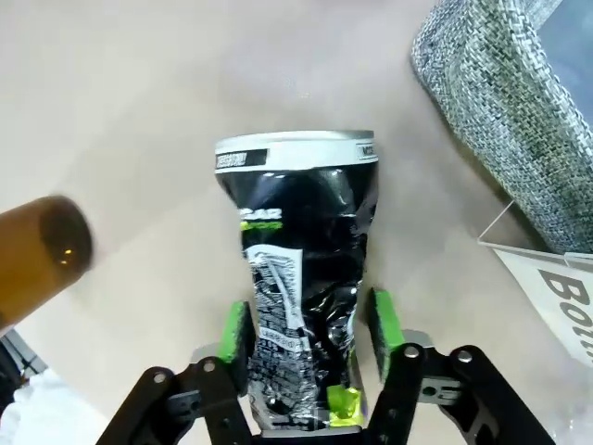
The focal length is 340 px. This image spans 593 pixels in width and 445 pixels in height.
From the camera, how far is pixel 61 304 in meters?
0.190

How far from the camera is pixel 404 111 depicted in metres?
0.128

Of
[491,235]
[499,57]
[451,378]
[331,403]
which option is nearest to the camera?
[499,57]

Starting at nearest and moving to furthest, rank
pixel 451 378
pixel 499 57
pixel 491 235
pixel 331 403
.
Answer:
1. pixel 499 57
2. pixel 451 378
3. pixel 331 403
4. pixel 491 235

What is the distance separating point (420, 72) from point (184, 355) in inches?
7.51

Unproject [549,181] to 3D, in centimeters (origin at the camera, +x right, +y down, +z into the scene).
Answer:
(7.7, -1.4, 8.1)

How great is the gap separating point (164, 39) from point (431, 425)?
262mm

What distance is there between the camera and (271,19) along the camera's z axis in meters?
0.123

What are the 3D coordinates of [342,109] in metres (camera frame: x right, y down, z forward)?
(0.019, -0.048, 0.132)

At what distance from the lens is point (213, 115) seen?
13.9 centimetres

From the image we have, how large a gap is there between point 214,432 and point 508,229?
14.5 cm

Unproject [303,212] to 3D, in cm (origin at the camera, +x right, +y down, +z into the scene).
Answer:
(0.2, -0.4, 9.2)

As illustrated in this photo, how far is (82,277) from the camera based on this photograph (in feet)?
0.585

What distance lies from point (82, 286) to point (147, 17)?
0.161m

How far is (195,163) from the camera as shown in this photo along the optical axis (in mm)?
147

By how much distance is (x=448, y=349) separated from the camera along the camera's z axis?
0.517 feet

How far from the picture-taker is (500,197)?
0.132m

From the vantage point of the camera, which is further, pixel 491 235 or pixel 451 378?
pixel 491 235

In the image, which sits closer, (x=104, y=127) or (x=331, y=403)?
(x=331, y=403)

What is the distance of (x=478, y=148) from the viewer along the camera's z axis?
4.09 inches

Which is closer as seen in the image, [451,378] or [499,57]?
[499,57]

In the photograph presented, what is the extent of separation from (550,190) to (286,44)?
0.375ft

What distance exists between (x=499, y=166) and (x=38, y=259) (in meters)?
0.203
